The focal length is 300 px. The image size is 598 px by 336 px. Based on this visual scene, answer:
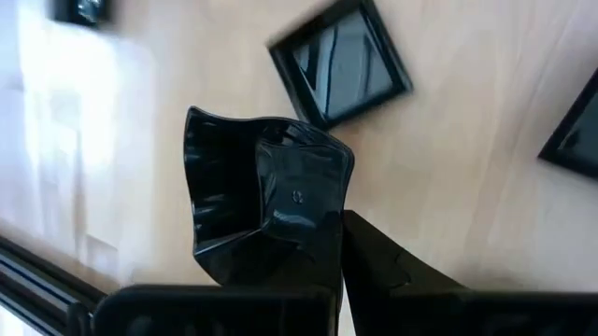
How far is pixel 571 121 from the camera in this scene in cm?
13.4

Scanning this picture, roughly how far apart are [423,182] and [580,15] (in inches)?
3.84

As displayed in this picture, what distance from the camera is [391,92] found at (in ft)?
0.52

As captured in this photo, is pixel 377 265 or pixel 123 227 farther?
pixel 123 227

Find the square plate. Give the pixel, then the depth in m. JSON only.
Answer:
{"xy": [341, 64], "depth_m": 0.165}

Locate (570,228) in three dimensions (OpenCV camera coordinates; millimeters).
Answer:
(129, 27, 143)

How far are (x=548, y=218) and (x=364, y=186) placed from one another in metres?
0.09

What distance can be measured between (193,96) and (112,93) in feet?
0.30

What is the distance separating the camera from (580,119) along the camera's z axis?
0.13m

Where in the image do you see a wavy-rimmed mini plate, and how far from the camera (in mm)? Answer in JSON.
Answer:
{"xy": [252, 195], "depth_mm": 132}

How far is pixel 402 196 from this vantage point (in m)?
0.17

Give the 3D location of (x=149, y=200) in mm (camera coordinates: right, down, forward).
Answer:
(-131, 25, 259)

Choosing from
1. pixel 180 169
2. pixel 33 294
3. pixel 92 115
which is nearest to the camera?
pixel 180 169

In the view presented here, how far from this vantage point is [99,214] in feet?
0.96

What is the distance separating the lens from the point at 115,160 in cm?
26.9

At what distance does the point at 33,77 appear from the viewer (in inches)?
11.77

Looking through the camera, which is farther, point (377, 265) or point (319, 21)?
point (319, 21)

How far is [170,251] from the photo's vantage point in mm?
260

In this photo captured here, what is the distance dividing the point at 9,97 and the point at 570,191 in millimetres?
486
